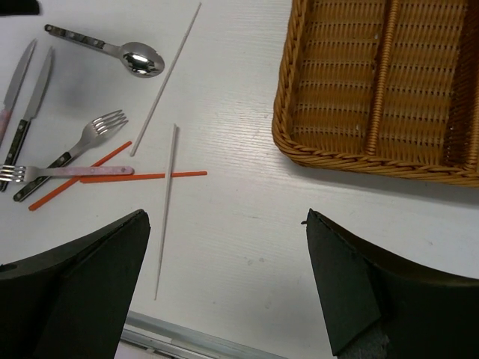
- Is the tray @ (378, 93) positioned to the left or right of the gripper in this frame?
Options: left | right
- right
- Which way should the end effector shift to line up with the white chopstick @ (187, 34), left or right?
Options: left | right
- left
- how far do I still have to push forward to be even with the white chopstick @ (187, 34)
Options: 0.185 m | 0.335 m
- 0.335 m
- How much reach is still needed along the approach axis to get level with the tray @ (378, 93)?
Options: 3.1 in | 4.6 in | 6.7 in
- 6.7 in
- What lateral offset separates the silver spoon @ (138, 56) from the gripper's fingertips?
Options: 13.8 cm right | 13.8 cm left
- 13.8 cm left
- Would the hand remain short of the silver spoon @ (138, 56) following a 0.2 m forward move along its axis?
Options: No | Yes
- Yes
